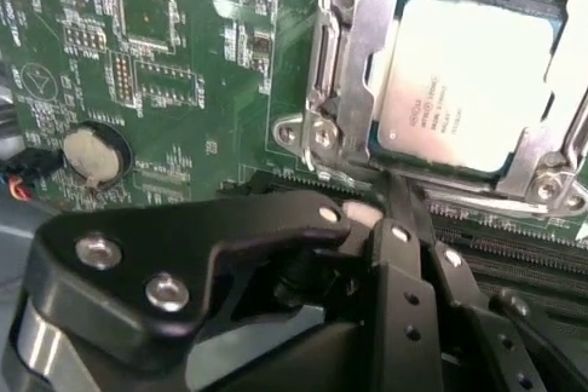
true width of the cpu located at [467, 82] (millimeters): 44
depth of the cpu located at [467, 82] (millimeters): 130
